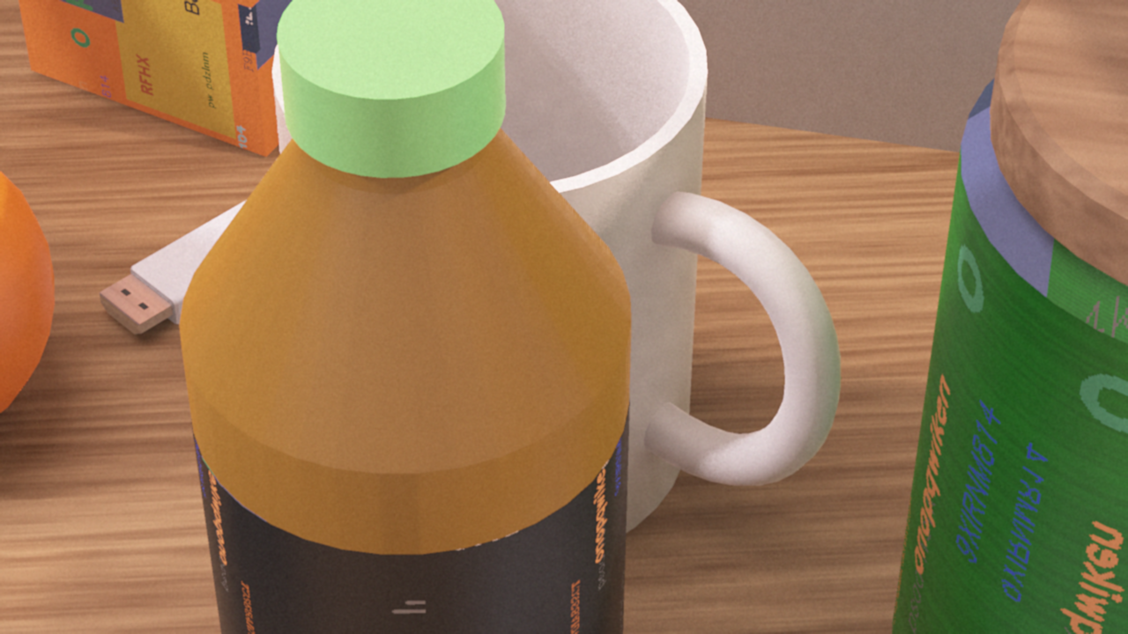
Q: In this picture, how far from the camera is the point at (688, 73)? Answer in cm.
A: about 44.5 centimeters
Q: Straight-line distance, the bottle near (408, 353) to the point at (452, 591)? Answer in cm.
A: about 4.1 centimeters
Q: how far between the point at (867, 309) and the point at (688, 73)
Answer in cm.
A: about 10.5 centimeters
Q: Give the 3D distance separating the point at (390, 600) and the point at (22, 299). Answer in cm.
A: about 15.2 centimeters
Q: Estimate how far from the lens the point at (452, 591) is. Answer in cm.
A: about 35.3 centimeters
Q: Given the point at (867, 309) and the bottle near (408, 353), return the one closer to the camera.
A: the bottle near (408, 353)
